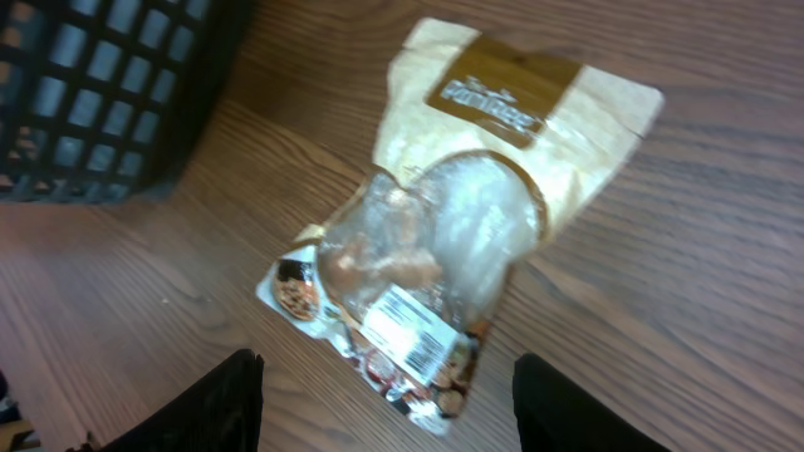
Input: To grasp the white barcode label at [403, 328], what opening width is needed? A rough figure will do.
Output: approx. 50 millimetres
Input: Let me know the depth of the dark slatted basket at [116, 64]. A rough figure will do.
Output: approx. 290 millimetres
